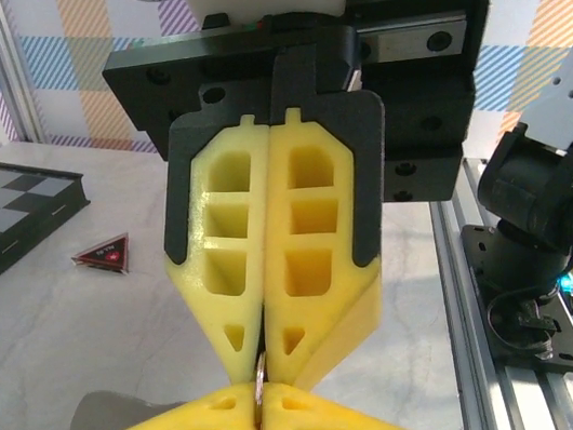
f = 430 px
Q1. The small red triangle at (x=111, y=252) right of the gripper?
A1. no

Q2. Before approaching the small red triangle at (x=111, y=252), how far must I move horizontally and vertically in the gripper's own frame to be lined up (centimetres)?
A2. left 15.6 cm; down 13.7 cm

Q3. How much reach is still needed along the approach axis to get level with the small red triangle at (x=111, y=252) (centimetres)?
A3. 34.5 cm

